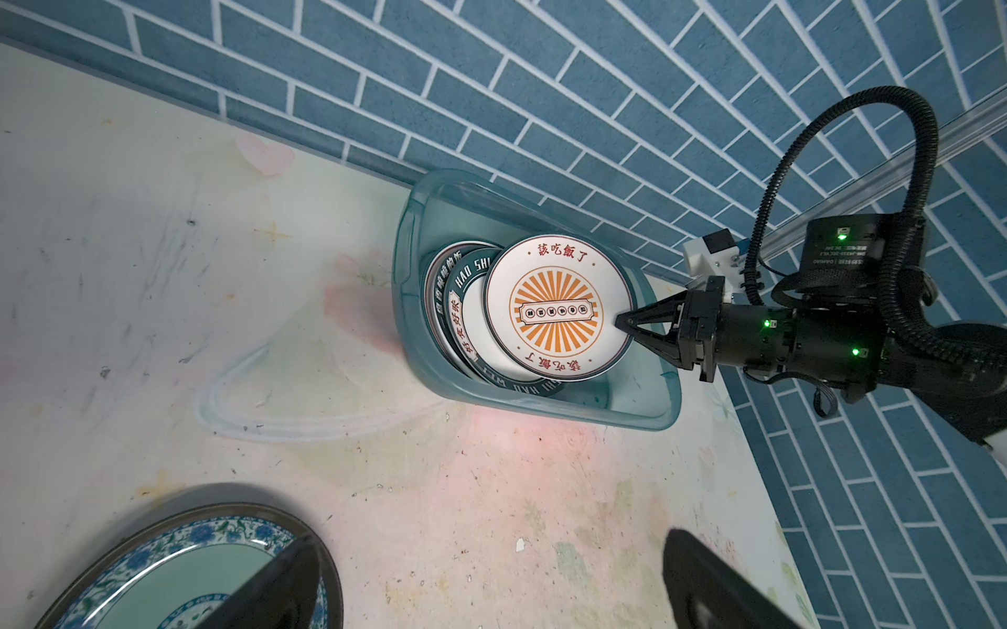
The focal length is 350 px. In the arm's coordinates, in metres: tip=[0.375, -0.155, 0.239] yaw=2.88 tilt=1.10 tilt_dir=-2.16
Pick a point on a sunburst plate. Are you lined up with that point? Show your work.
Sunburst plate: at (555, 315)
Spot straight below the gripper: (329, 552)
Error right in the image ≈ 0.177 m
Error up in the image ≈ 0.213 m
Image right, in the arm's axes = (cos(yaw), sin(yaw)) = (cos(2.88), sin(2.88)) = (-0.966, 0.259)
Image up, in the arm's axes = (-sin(yaw), cos(yaw)) = (-0.259, -0.966)
Move = error right × image right + error up × image up = 0.177 × (-0.966, 0.259) + 0.213 × (-0.259, -0.966) = (-0.226, -0.160) m
New position = tip + move = (0.375, -0.155) + (-0.226, -0.160) = (0.149, -0.315) m
Distance to move = √((-0.226)² + (-0.160)²) = 0.277 m
Lined up (within 0.02 m)? 0.277 ≥ 0.02, so no
